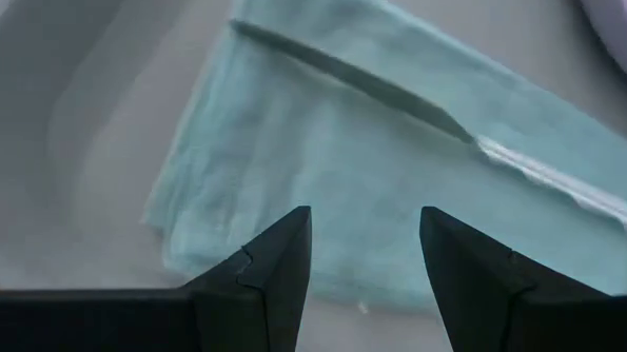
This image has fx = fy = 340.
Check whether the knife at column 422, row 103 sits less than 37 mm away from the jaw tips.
no
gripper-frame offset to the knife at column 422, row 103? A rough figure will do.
0.03 m to the right; 0.03 m up; 0.05 m forward
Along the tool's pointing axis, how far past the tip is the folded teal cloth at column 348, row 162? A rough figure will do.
0.03 m
